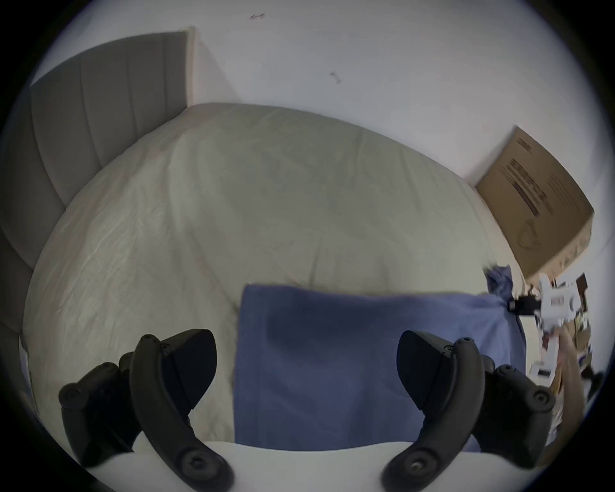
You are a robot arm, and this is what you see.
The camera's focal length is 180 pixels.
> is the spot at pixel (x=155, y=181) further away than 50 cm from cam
no
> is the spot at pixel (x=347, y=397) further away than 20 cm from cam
no
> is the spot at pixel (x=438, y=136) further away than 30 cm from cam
yes
